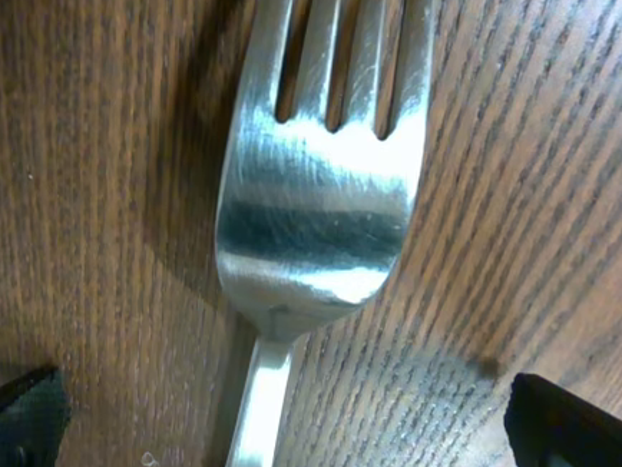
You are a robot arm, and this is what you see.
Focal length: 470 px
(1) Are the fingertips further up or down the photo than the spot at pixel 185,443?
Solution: up
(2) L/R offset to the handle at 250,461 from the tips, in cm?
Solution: left by 0.7
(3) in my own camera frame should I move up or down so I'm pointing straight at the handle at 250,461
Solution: down
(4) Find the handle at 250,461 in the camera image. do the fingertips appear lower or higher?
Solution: higher
